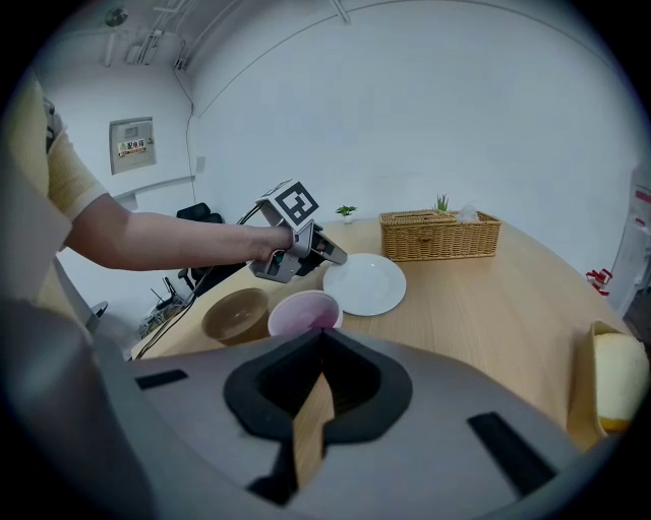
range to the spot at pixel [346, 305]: 25 centimeters
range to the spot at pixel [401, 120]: 57 centimeters
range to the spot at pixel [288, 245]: 24 centimeters
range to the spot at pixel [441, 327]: 17 centimeters
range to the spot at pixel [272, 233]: 24 centimeters
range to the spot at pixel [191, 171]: 126 centimeters
